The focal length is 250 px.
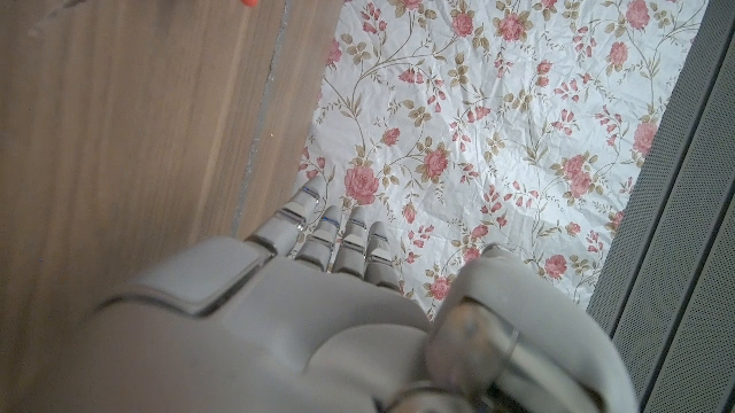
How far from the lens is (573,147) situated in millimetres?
619

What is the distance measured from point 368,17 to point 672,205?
1525 mm

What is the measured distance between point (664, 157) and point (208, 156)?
1746 mm

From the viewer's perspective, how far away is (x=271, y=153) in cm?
35.8

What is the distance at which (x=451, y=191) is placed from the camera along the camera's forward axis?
1.979 ft

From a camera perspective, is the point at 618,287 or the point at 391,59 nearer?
the point at 391,59

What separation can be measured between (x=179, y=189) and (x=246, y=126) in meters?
0.101

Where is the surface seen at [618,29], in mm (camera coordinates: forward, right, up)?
(591, 570, 399)

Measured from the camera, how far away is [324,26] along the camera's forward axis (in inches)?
17.29

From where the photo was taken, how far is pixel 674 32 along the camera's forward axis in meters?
0.605

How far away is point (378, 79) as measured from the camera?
555 millimetres

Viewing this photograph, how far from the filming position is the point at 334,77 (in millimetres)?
542

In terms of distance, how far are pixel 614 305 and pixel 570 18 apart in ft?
4.100

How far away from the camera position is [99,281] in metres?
0.145

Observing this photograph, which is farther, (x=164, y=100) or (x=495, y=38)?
(x=495, y=38)

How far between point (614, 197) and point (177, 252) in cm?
89.5

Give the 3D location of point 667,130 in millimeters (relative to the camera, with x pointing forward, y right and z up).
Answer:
(1137, 1317, 352)

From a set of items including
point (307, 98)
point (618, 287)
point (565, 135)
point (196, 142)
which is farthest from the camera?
point (618, 287)

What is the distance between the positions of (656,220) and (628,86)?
951 mm

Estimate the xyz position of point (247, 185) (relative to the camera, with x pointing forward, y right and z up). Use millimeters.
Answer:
(310, -151, 34)

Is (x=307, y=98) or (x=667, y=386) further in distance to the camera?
(x=667, y=386)

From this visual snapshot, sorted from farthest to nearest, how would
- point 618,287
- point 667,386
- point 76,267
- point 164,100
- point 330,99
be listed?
point 618,287, point 667,386, point 330,99, point 164,100, point 76,267

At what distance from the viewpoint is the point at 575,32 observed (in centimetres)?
58.3
